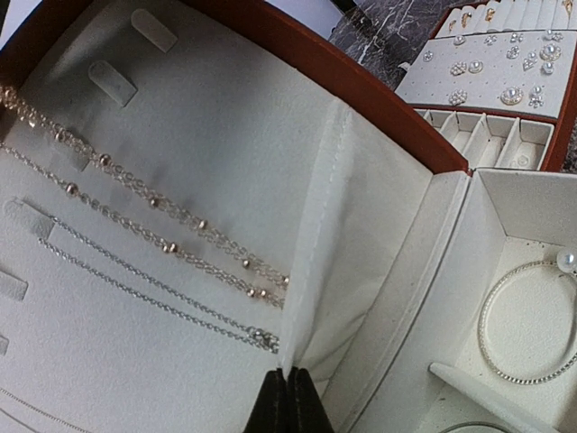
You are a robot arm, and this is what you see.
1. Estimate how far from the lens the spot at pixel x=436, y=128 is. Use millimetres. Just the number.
196
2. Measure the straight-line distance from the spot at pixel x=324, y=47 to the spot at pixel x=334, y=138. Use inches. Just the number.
1.3
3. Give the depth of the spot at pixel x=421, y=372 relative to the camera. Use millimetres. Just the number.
108
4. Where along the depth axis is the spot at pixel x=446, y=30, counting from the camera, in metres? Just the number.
0.228
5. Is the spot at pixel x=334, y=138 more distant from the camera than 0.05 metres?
yes
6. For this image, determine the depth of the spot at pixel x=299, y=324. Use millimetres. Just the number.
106
